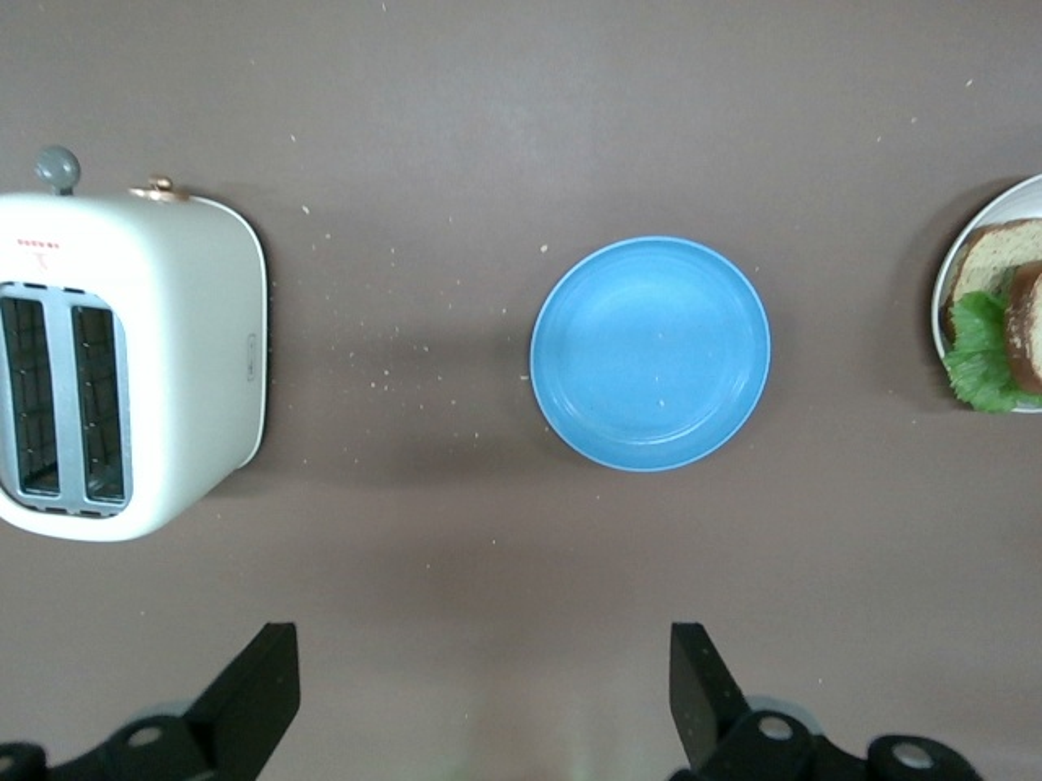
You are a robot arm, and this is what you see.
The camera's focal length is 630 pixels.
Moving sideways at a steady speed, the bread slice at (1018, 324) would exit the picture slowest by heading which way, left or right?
left
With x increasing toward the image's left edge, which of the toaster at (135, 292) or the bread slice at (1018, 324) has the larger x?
the toaster
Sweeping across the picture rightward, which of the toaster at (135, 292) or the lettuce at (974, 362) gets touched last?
the lettuce
